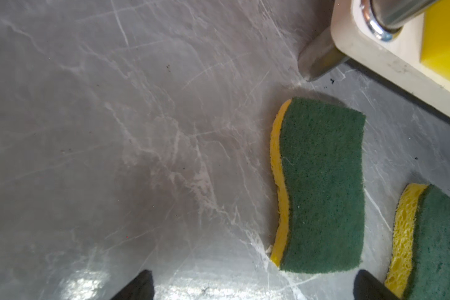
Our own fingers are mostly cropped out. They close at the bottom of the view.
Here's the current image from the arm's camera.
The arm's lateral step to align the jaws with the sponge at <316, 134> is 0.045 m to the right.
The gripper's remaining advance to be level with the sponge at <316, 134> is 0.077 m.
